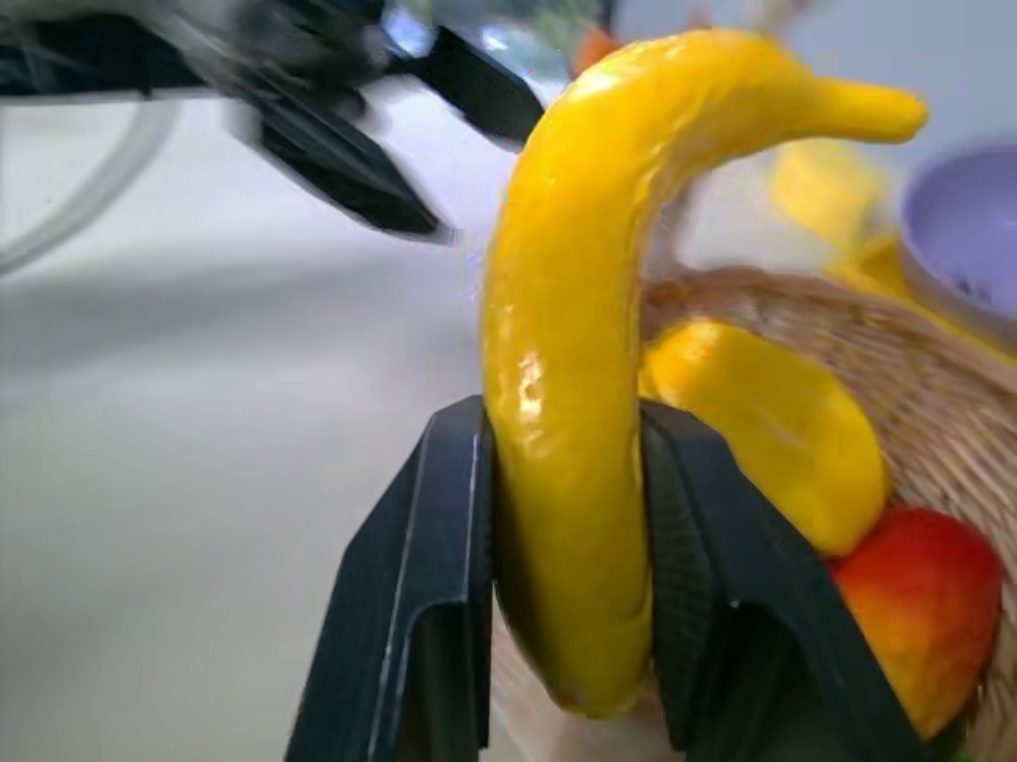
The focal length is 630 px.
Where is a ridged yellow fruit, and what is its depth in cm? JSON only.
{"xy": [800, 435], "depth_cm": 20.6}
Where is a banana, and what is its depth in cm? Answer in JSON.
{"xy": [669, 107], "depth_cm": 8.7}
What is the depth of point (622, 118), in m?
0.08
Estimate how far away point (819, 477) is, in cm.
20.4
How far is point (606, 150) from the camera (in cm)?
8.2
